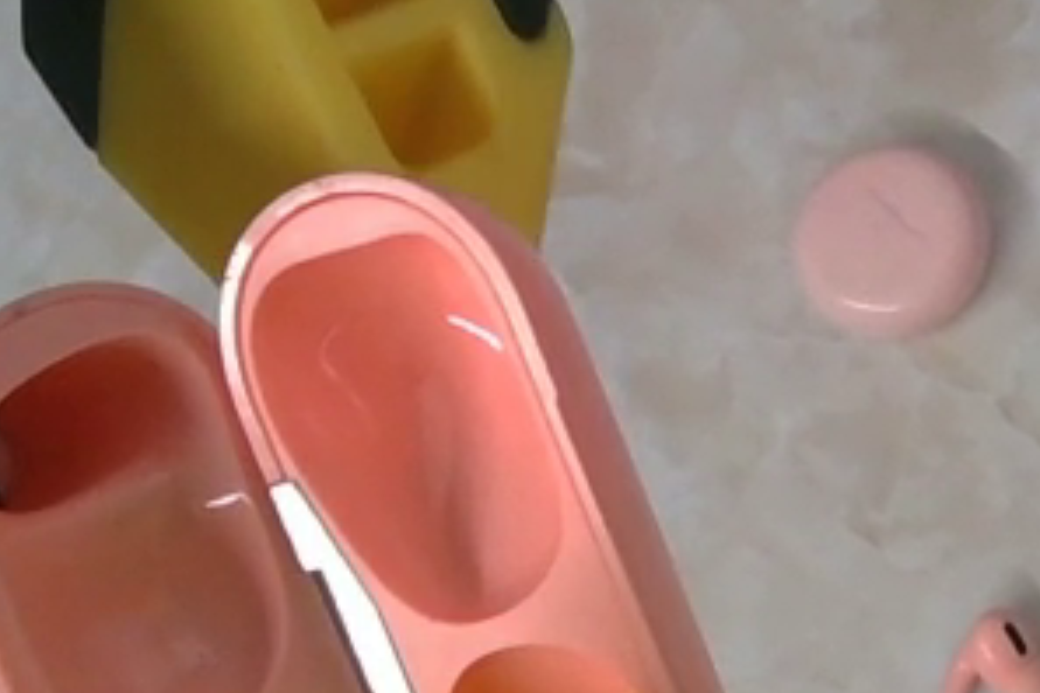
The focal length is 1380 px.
If arms enter from the left and right edges of the photo and the nearer arm always does the grasp, should the right arm take the pink earbud @ (1006, 659)? Yes
In top-left-origin pixel coordinates, would checking whether the y of the pink earbud @ (1006, 659) is below the y of the pink disc @ (898, 232) numerically return true? No
